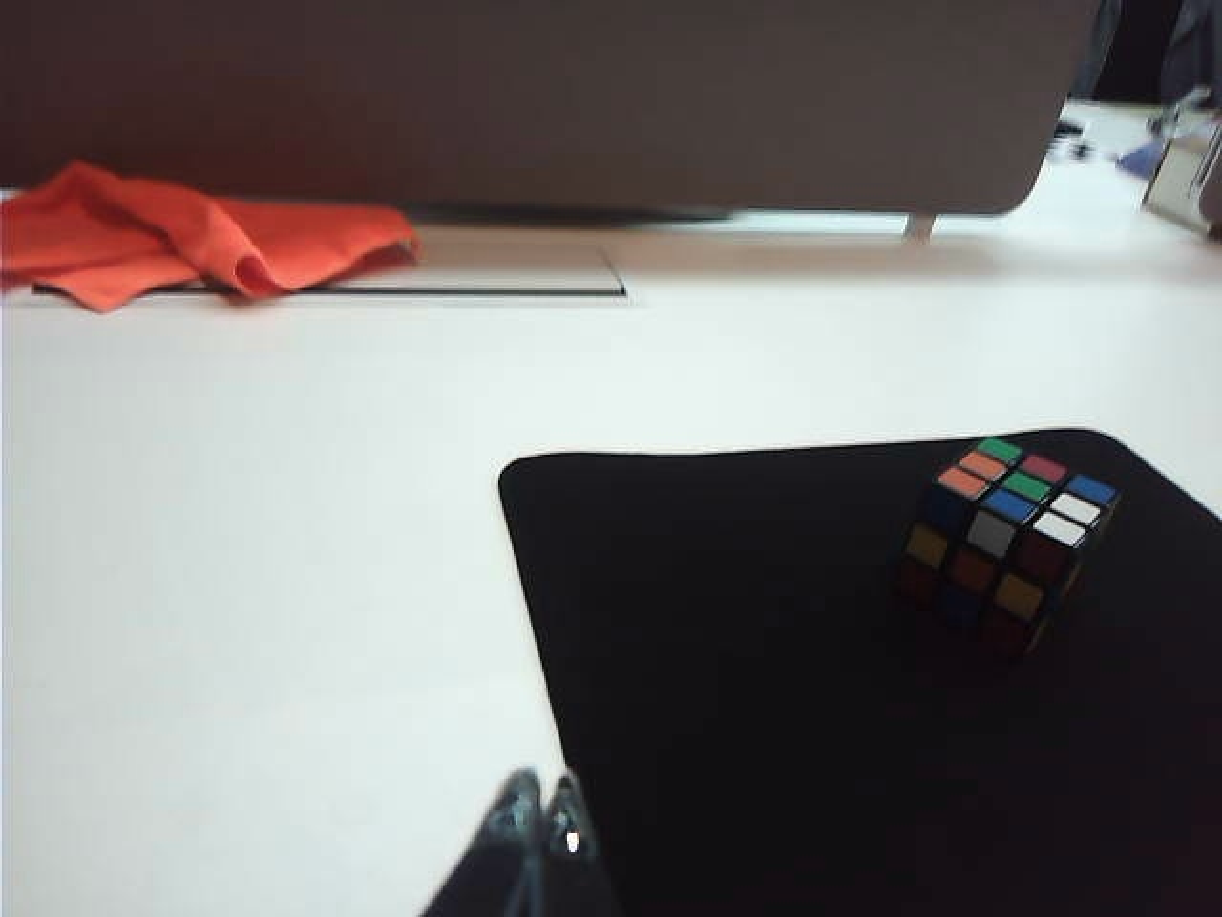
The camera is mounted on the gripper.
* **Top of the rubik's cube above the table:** 6.2 cm
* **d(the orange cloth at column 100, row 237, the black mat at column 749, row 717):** 52.5 cm
